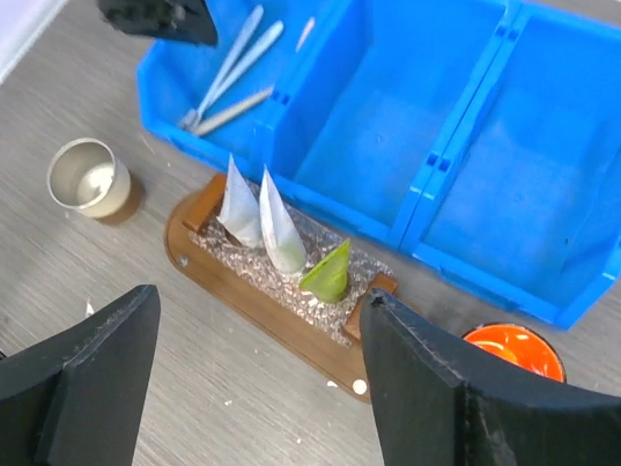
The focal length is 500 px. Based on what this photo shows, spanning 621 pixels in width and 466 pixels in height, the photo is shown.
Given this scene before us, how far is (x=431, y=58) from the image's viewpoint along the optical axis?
1.840ft

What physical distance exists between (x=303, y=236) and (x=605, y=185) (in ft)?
0.97

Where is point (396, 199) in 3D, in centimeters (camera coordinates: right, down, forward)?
(8.8, -3.5, 53.4)

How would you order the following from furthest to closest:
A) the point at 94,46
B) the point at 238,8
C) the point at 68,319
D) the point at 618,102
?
the point at 94,46 → the point at 238,8 → the point at 68,319 → the point at 618,102

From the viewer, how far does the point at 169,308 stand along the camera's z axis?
20.92 inches

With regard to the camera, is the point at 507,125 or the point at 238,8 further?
the point at 238,8

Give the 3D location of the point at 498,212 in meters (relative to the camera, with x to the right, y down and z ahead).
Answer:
(0.187, -0.021, 0.520)

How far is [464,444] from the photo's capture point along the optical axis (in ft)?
0.25

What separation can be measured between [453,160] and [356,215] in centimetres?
10.3

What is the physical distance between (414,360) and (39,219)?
1.964 feet

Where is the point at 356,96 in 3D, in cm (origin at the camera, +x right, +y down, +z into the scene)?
(5.1, -15.4, 57.2)

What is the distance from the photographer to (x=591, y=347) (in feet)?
1.56

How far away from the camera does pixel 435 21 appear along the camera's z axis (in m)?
0.51

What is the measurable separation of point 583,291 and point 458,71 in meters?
0.28

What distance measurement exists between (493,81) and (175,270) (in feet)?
1.19

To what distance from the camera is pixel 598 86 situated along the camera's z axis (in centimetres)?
49.0

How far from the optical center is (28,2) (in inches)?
28.20

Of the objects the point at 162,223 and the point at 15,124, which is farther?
the point at 15,124

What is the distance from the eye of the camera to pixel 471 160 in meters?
0.54

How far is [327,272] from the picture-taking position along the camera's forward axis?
0.35 meters

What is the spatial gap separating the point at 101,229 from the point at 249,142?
20.1 centimetres

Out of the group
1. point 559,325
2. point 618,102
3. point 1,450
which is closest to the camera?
point 1,450
